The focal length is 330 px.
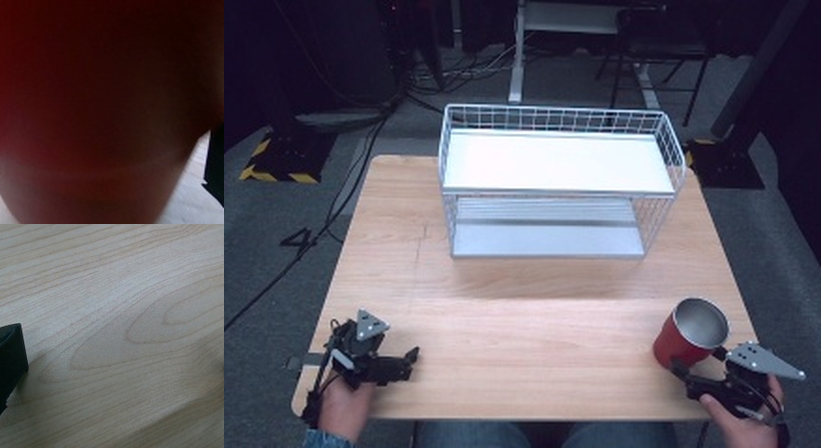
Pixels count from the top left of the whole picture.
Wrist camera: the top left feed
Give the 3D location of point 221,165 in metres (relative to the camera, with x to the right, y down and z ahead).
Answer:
(0.029, 0.014, 0.094)

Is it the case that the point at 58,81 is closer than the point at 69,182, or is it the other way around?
the point at 58,81

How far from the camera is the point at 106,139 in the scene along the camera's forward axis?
0.067m

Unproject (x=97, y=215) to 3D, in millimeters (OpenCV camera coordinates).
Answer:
(-4, 30, 96)

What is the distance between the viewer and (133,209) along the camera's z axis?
3.94 inches

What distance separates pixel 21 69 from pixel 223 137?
0.061 meters

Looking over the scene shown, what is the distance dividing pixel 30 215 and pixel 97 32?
78mm

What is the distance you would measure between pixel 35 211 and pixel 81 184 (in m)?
0.030

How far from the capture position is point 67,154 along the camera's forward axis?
0.226 ft

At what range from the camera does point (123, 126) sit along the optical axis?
0.213 ft

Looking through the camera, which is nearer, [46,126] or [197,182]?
[46,126]

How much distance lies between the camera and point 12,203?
0.351 feet

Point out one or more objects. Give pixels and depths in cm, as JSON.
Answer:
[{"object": "cup", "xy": [75, 76], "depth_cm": 5.4}]

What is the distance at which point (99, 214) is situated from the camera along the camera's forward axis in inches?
3.72

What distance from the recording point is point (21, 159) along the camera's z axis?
0.073 m

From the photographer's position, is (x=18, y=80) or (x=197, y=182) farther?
(x=197, y=182)

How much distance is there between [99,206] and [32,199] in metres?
0.019

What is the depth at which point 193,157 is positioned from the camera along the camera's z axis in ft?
0.498
